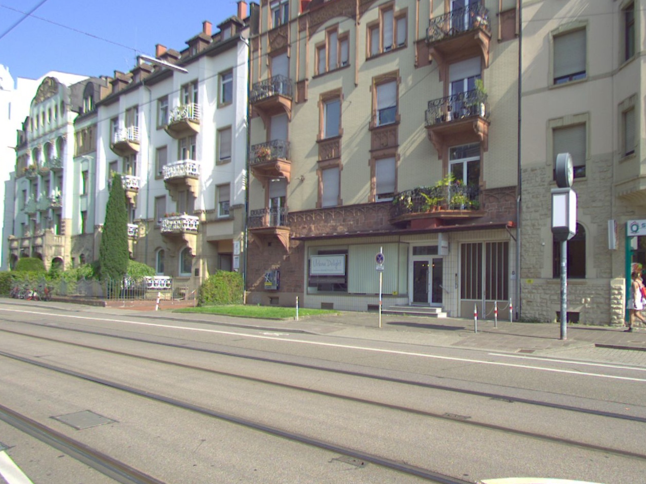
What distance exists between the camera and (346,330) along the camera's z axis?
1737 cm

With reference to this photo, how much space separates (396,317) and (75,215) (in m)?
36.0

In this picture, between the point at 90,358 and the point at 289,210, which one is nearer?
the point at 90,358

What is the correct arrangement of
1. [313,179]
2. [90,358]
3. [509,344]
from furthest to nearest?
[313,179]
[509,344]
[90,358]

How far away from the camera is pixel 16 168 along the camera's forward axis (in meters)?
58.2

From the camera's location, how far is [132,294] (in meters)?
33.8

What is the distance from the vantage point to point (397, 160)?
2317 centimetres

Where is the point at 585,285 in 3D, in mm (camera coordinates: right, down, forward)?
(9168, 1479, 17182)

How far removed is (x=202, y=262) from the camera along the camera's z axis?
32.7 m

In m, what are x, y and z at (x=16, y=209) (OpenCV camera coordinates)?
(-33.01, -3.35, 57.43)

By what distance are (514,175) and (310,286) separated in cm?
1179

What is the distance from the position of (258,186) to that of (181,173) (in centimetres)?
768

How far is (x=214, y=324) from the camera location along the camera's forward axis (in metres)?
19.8

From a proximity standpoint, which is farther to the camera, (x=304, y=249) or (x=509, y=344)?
(x=304, y=249)

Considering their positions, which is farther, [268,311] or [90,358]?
[268,311]

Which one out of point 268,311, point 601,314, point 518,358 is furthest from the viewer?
point 268,311

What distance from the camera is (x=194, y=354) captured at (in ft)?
34.8

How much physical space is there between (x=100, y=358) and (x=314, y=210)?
17607 mm

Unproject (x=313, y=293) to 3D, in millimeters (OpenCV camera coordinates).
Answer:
(-465, 2641, 26518)

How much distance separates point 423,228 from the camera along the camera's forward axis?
2094 centimetres

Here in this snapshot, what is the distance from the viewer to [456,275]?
20.7m

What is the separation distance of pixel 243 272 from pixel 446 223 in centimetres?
1352

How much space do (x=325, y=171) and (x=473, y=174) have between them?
746 cm
